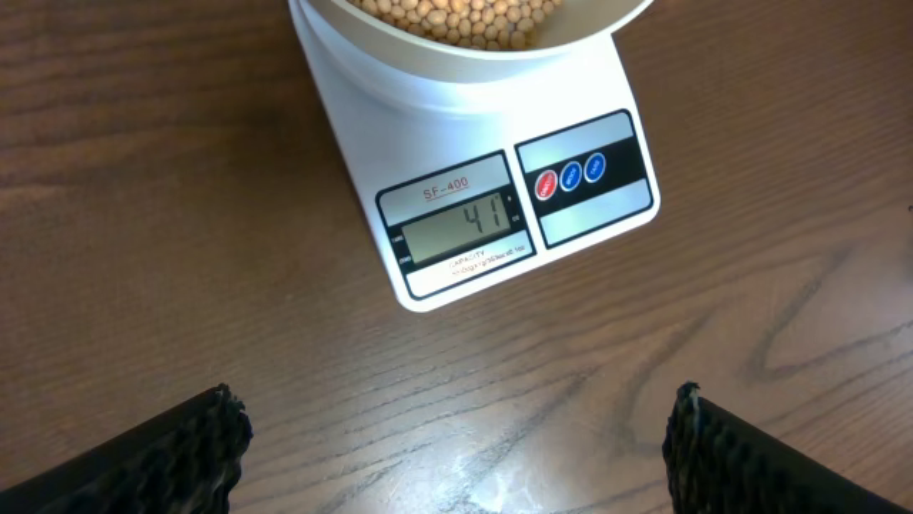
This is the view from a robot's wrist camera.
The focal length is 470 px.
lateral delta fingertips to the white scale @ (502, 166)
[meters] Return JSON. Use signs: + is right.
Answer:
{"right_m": 0.021}
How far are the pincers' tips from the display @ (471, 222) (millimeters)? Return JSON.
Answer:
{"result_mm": 141}
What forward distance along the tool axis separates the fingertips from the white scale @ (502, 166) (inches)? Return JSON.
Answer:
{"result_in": 6.1}
